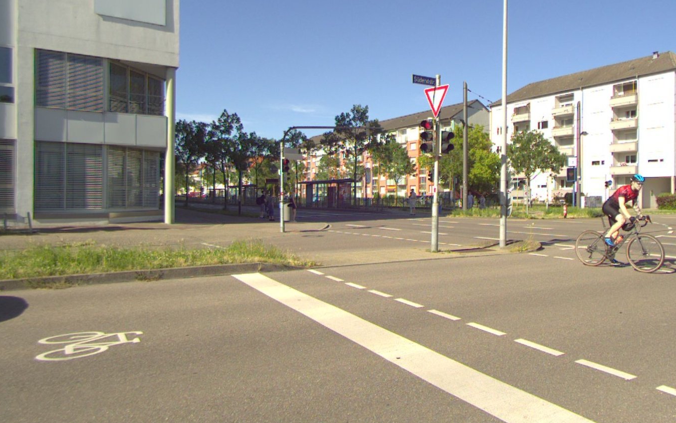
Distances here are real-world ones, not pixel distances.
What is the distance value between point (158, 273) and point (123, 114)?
15.6 m

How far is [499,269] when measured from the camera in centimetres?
889

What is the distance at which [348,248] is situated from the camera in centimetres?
1178

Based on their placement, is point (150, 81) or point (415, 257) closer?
point (415, 257)

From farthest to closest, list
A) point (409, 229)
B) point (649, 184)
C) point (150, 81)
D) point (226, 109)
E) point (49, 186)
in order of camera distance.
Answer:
point (649, 184) → point (226, 109) → point (150, 81) → point (49, 186) → point (409, 229)

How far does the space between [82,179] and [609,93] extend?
191 feet

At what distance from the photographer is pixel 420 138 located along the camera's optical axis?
11.9 metres

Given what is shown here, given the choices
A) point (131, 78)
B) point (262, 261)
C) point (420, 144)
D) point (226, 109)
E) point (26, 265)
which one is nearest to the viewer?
point (26, 265)

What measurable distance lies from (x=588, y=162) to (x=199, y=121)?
4860 cm

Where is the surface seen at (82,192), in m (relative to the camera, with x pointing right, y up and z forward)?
(-10.67, 0.78, 21.21)

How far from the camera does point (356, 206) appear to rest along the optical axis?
41308 mm

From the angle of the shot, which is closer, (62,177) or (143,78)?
(62,177)

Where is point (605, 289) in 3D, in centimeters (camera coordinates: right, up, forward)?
(398, -111, 719)

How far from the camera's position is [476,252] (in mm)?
11441

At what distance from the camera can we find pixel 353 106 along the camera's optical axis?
143 ft

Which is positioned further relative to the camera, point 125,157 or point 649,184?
point 649,184

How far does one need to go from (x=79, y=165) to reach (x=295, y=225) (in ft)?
30.7

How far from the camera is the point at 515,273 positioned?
8.47 m

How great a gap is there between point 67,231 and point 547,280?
1483cm

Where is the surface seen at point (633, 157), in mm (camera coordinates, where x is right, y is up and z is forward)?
(35420, 6223, 57278)

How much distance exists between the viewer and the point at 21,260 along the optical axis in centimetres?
773

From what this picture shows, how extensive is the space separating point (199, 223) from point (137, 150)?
496 centimetres

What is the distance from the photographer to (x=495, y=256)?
1083 cm
